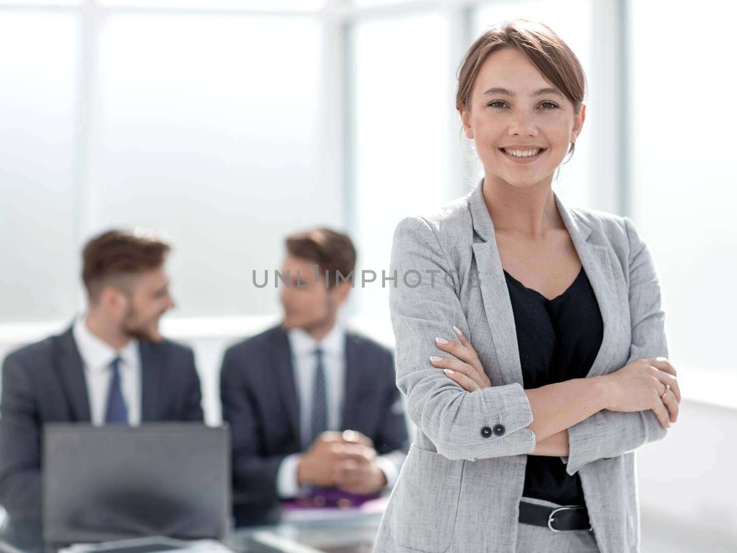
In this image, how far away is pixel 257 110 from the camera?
8038 mm

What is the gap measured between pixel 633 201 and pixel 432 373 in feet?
14.2

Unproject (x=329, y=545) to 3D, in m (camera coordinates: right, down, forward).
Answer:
(-0.09, 0.66, 4.37)

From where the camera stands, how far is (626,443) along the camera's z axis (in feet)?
8.63

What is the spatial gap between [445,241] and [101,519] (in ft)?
6.04

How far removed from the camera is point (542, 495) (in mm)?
2606

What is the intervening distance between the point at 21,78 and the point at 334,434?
8130mm

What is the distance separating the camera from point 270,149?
5.29m

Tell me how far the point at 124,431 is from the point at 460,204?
1687 mm

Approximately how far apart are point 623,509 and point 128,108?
10.6 meters

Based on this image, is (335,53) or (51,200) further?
(51,200)

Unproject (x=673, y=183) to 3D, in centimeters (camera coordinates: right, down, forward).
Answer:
(116, -36, 685)

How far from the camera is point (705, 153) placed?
6.12 metres

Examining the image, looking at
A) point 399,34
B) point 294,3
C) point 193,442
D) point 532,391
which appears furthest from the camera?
point 294,3

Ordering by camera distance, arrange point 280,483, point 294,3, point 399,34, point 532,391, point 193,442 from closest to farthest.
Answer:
point 532,391 → point 193,442 → point 280,483 → point 399,34 → point 294,3

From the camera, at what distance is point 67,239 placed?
12801mm

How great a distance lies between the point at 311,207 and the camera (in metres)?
12.6

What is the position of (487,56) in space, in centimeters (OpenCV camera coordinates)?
(17, -31, 256)

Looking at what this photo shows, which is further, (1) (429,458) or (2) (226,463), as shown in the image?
(2) (226,463)

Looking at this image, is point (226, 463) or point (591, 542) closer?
point (591, 542)

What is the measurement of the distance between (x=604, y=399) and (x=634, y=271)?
1.16 feet

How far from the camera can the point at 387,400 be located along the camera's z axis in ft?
18.8

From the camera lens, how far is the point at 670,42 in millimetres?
6861
